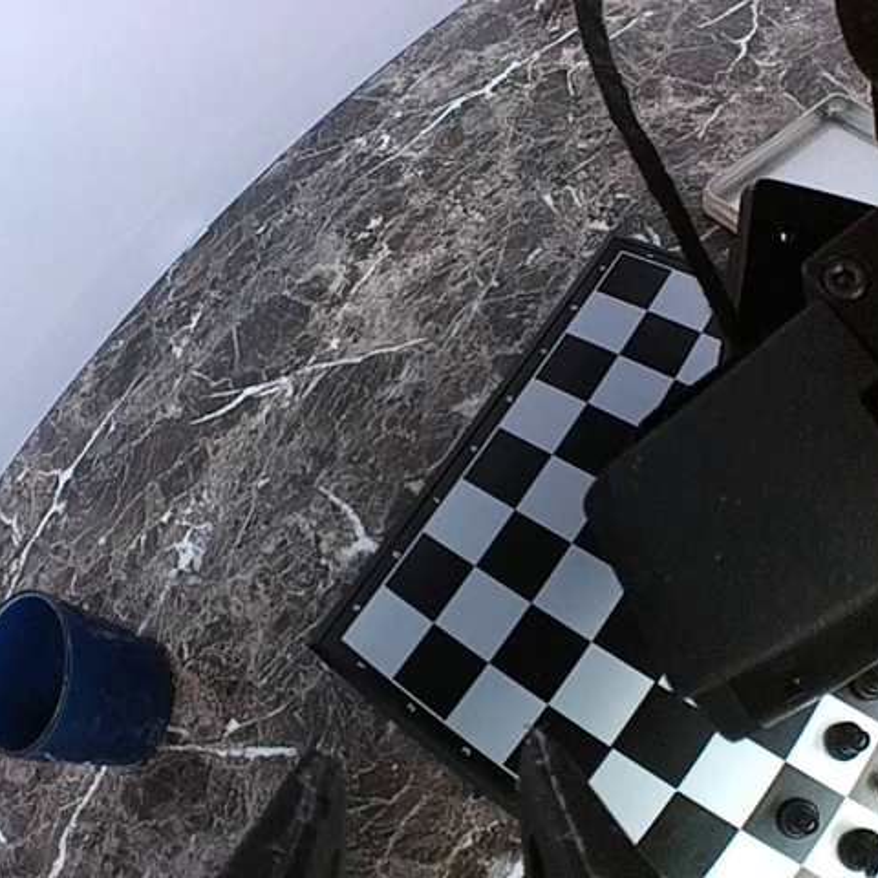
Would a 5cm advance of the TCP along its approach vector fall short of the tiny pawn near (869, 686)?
Yes.
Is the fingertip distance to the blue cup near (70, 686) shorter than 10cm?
No.
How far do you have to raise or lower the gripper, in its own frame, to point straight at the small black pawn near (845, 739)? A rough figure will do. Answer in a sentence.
The up/down offset of the small black pawn near (845, 739) from the tool axis, in the gripper's frame, is 9cm down.
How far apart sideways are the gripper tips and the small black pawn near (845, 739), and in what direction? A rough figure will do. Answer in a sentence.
Compared with the fingertips, the small black pawn near (845, 739) sits off to the side by 16cm right.
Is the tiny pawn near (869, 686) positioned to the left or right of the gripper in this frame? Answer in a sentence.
To bring the tool in line with the tiny pawn near (869, 686), nudge it right.
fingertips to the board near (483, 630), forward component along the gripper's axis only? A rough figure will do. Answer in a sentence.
The remaining forward travel before the fingers are even with the board near (483, 630) is 15cm.
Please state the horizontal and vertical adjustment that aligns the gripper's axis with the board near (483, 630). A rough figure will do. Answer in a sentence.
The sideways and vertical offset from the gripper's axis to the board near (483, 630) is 2cm right and 9cm down.
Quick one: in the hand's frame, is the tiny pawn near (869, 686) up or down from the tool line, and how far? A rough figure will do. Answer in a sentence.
The gripper's vertical error to the tiny pawn near (869, 686), expressed in its own frame, is 7cm down.
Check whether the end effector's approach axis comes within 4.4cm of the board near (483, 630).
No.
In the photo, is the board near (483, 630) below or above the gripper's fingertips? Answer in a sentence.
In the photo, the board near (483, 630) is above the gripper's fingertips.
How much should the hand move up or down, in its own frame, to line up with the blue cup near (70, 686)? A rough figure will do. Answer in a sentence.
The up/down offset of the blue cup near (70, 686) from the tool axis, in the tool frame, is 12cm down.
